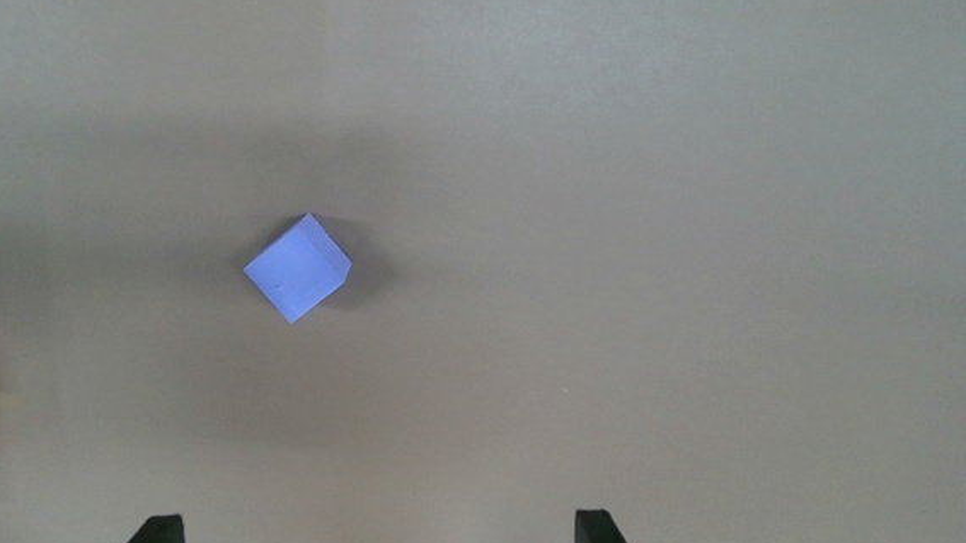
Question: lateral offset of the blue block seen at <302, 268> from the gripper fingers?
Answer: 3.4 inches left or so.

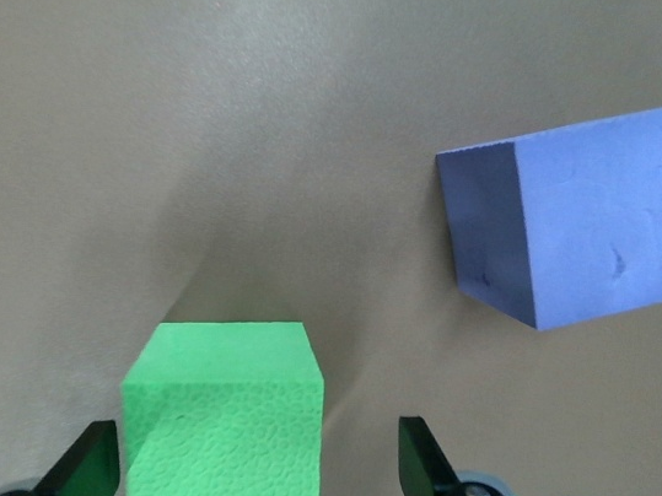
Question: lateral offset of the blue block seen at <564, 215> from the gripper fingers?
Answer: 3.7 inches right or so.

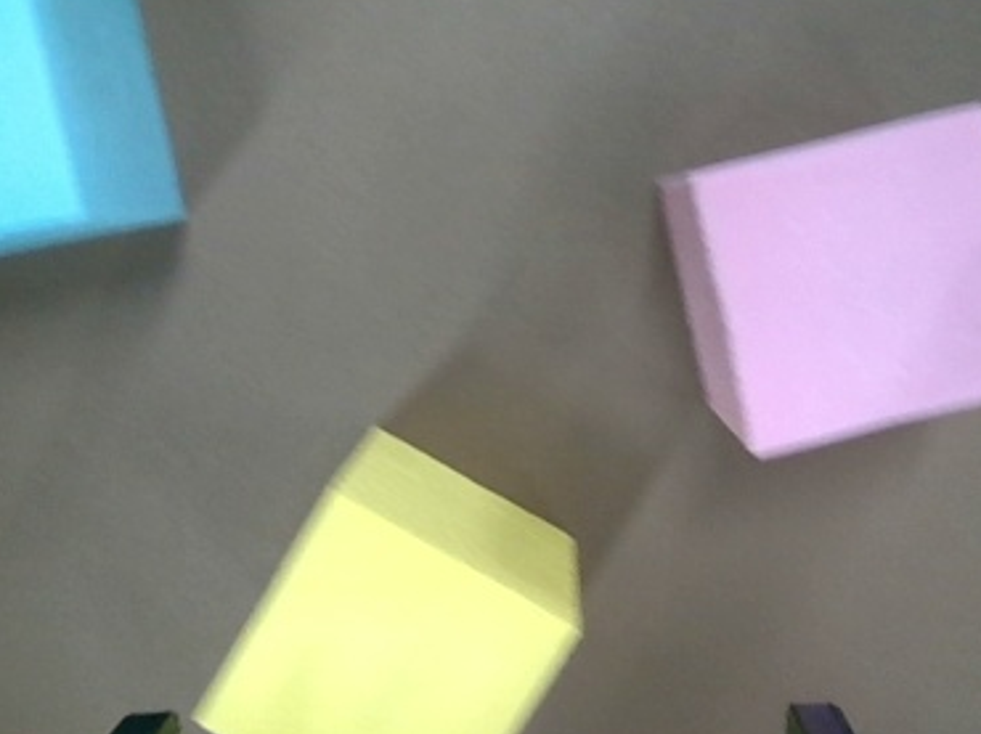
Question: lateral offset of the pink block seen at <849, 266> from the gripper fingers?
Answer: 2.8 inches right or so.

